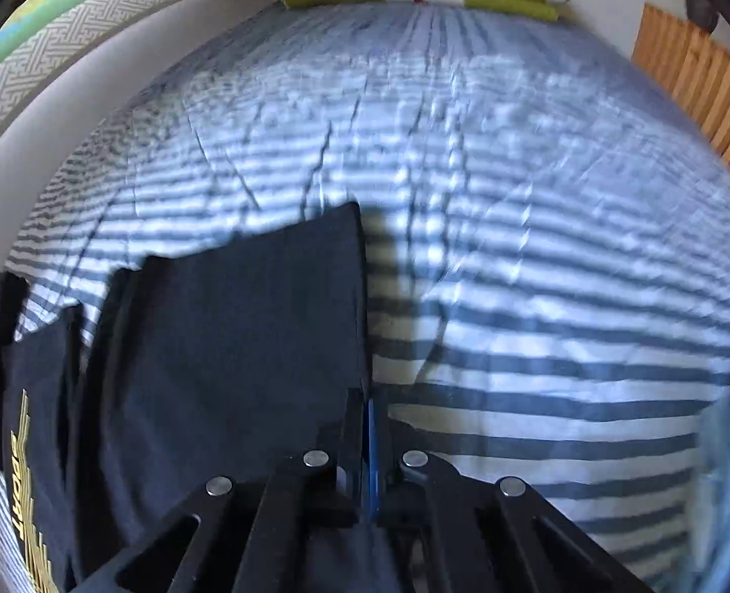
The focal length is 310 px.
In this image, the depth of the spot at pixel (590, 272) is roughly 0.157m.
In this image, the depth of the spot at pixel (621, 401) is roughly 0.120m.
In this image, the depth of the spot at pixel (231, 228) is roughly 0.205m.
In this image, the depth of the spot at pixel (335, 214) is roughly 0.176m.
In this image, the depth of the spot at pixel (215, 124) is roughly 0.292m.
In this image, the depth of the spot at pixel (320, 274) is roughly 0.161m.
